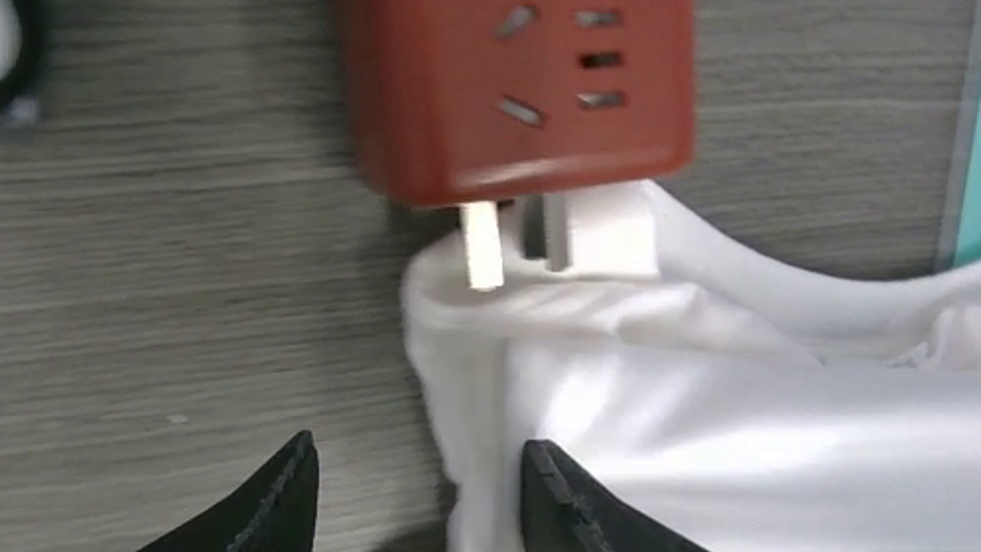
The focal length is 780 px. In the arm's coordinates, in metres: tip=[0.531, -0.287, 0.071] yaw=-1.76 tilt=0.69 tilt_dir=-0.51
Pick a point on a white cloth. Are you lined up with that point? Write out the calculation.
White cloth: pixel (810, 422)
Going straight down, the gripper lands at: (382, 392)
Gap right in the image ≈ 0.089 m
Gap up in the image ≈ -0.002 m
Image right, in the arm's axes = (cos(yaw), sin(yaw)) = (cos(-1.76), sin(-1.76)) = (-0.188, -0.982)
Image up, in the arm's axes = (-sin(yaw), cos(yaw)) = (0.982, -0.188)
Move = gap right · image right + gap up · image up = 0.089 · (-0.188, -0.982) + (-0.002) · (0.982, -0.188) = (-0.019, -0.087) m
New position = tip + move = (0.531, -0.287) + (-0.019, -0.087) = (0.512, -0.374) m
Distance to move = √((-0.019)² + (-0.087)²) = 0.089 m
Lined up (within 0.02 m)? 0.089 ≥ 0.02, so no
